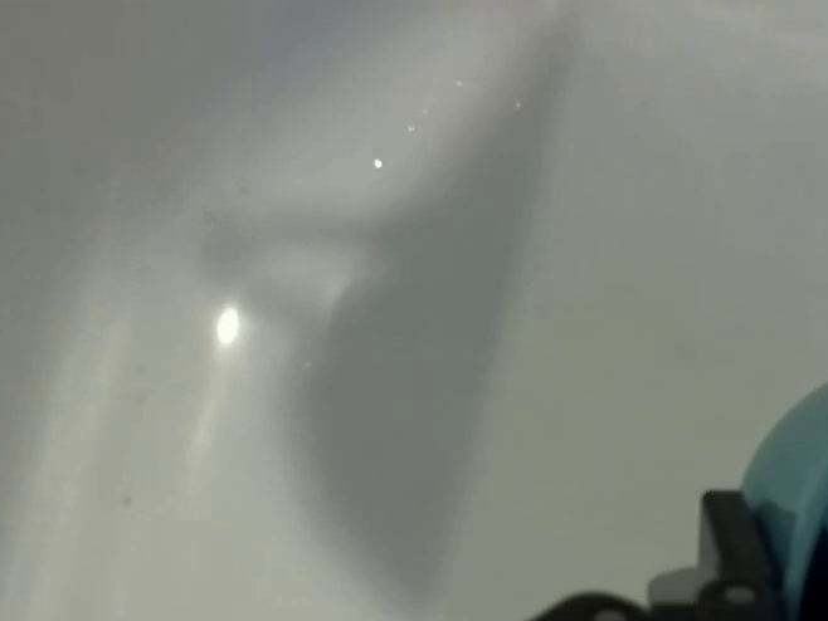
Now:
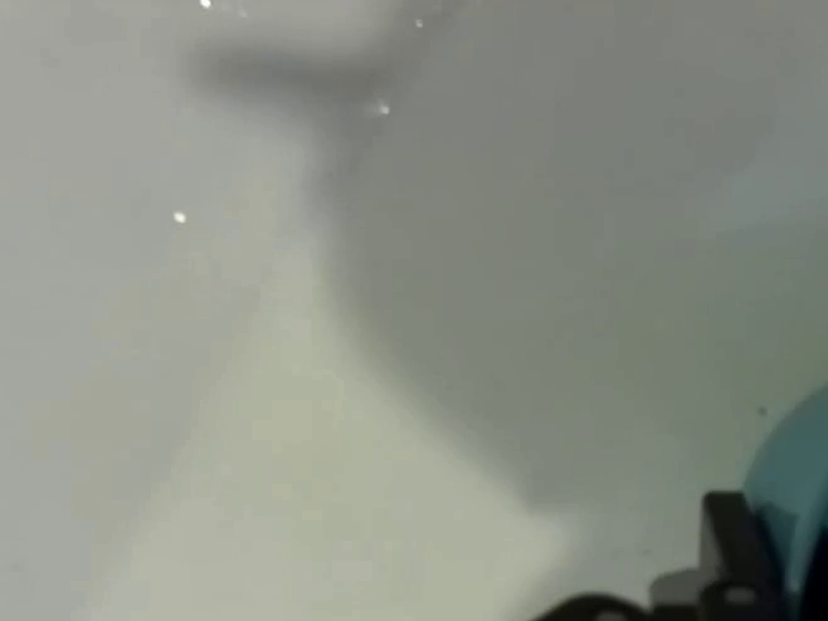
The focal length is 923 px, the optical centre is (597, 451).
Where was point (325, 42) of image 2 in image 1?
[498, 135]
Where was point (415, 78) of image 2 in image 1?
[569, 138]
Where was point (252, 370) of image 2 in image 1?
[506, 399]
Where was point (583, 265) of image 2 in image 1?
[731, 233]
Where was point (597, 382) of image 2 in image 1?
[770, 321]
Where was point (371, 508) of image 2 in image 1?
[625, 483]
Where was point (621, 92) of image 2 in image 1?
[719, 97]
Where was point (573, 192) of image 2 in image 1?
[707, 181]
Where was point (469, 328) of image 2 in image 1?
[660, 311]
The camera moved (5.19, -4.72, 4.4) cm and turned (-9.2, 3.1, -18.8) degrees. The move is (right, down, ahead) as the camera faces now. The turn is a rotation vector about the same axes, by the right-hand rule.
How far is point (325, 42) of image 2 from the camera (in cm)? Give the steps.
Same point in image 1: (498, 135)
Lens distortion: small
Without the rotation = (498, 135) rotated by (9.2, -3.1, 18.8) degrees = (580, -66)
Parallax in x = 580 - 325 = 255 px
Pixels from centre = 580 - 597 = -17 px
Depth = (focal length · move right - pixels from centre · move ahead) / parallax = (923 · 5.19 - (-17) · 4.4) / 255 = (4790.37 - (-74.8)) / 255 = 4865.17 / 255 = 19.1 cm
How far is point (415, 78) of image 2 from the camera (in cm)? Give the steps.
Same point in image 1: (569, 138)
Lens distortion: small
Without the rotation = (569, 138) rotated by (9.2, -3.1, 18.8) degrees = (651, -36)
Parallax in x = 651 - 415 = 236 px
Pixels from centre = 651 - 597 = 54 px
Depth = (focal length · move right - pixels from centre · move ahead) / parallax = (923 · 5.19 - 54 · 4.4) / 236 = (4790.37 - 237.6) / 236 = 4552.77 / 236 = 19.3 cm
